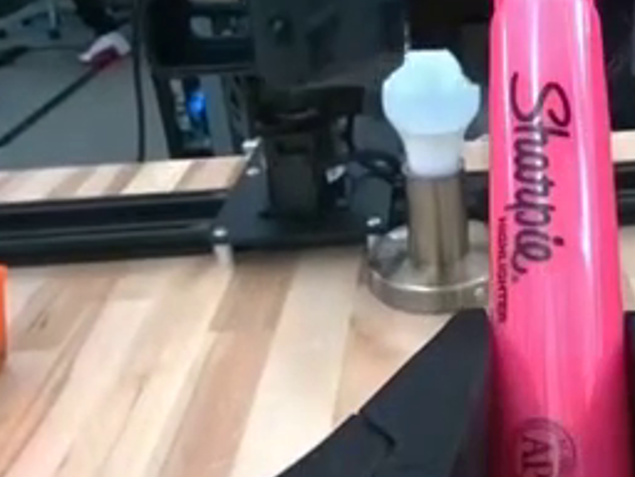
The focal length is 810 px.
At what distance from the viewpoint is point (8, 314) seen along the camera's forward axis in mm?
577

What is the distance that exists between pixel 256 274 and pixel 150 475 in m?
0.187

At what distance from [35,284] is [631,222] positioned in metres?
0.423

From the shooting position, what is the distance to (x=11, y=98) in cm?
416.8

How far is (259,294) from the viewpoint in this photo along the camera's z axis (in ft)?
1.794

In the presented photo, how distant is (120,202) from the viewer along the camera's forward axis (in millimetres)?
675

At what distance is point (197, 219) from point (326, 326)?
6.66 inches

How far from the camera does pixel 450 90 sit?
45.6 centimetres

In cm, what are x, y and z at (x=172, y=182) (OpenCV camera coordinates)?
(-12.1, -4.9, 74.1)

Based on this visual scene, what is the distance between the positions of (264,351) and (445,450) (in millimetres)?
427

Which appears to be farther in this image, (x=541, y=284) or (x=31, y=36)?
(x=31, y=36)

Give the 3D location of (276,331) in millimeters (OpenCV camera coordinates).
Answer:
(-22, 56, 507)

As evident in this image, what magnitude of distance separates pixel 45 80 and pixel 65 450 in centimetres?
420.9

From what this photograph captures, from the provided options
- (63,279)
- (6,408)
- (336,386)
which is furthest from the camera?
(63,279)

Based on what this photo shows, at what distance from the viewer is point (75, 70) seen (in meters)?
4.404

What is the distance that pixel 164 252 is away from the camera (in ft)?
2.026

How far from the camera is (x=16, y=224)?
2.225 feet

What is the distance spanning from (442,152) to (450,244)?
0.062 meters

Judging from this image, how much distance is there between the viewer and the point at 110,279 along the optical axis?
23.53 inches

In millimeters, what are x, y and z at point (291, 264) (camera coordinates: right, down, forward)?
(-15, 18, 578)

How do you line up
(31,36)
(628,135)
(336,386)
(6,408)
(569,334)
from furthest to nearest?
1. (31,36)
2. (628,135)
3. (6,408)
4. (336,386)
5. (569,334)

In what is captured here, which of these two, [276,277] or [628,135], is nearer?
[276,277]

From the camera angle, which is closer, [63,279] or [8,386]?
[8,386]
